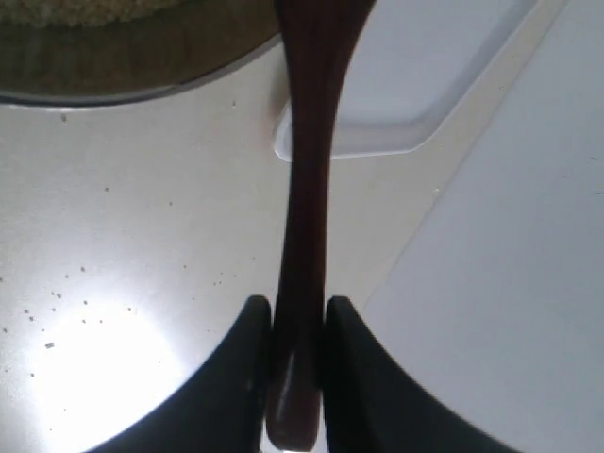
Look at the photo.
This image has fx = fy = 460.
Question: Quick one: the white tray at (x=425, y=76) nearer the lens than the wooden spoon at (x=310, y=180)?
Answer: No

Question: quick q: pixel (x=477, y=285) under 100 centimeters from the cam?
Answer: Yes

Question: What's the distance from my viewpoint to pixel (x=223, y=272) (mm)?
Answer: Approx. 373 millimeters

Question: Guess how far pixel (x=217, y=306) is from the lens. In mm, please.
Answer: Approx. 418 millimeters

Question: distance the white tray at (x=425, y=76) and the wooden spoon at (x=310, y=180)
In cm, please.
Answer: Approx. 26.6 centimeters

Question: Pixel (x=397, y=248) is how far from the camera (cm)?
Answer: Approx. 66.0 centimeters

